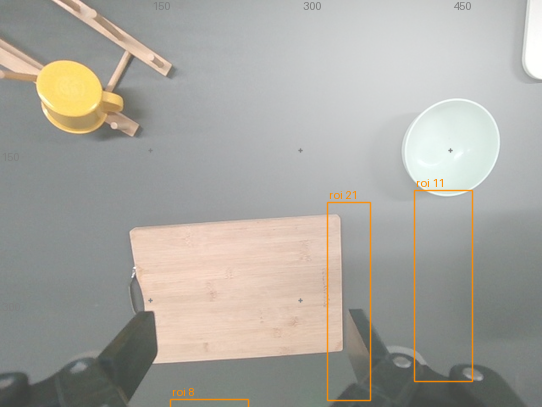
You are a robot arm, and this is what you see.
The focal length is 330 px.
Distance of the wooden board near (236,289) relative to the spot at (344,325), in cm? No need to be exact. ~20 cm
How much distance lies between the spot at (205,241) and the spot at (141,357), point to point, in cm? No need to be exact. ~39 cm
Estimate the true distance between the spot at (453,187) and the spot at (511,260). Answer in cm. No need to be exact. ~19 cm
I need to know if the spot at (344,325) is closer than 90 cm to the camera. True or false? true
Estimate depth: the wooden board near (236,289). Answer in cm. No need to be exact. ~53 cm
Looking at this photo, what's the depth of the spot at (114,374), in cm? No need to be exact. ~11 cm
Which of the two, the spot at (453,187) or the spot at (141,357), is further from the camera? the spot at (453,187)
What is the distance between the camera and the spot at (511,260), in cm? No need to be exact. ~54 cm
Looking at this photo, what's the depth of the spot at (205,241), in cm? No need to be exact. ~52 cm
